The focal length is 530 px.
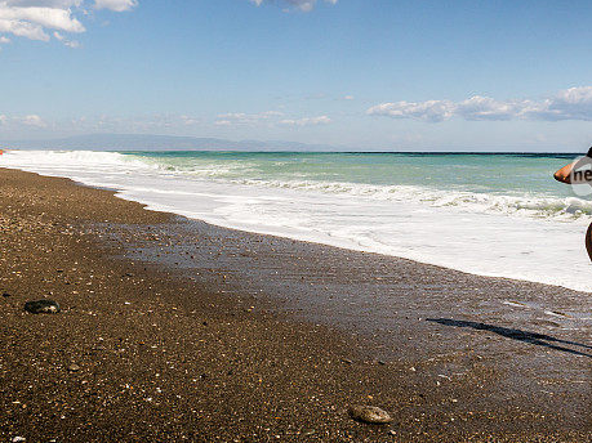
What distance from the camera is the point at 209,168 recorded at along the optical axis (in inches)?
2136

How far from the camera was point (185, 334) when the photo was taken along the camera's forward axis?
5.20 metres

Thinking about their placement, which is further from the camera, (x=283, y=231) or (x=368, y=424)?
(x=283, y=231)

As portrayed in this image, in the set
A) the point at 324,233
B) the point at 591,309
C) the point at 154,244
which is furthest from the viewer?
the point at 324,233

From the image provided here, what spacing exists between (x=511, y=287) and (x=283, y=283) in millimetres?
3229

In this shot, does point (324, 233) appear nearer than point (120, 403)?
No

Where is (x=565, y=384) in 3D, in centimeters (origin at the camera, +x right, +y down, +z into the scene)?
(216, 130, 416)

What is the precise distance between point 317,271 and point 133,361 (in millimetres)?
4177

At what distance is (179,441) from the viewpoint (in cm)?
326

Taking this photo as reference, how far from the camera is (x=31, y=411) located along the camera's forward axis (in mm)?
3555

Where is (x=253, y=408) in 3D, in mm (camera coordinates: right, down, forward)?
(-269, 1243, 3690)

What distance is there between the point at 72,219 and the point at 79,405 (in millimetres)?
10256

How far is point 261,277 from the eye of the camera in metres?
7.78

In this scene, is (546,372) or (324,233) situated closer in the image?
(546,372)

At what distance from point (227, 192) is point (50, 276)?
17.5m

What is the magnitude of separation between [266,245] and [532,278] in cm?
497

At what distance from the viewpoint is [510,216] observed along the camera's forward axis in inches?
621

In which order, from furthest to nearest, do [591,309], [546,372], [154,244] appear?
[154,244] > [591,309] > [546,372]

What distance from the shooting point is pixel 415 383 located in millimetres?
4173

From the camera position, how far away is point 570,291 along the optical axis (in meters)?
7.17

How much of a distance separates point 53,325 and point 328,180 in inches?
1160

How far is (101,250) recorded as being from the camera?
9429mm

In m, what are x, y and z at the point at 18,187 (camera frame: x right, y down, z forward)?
(-10.60, -1.39, 21.28)
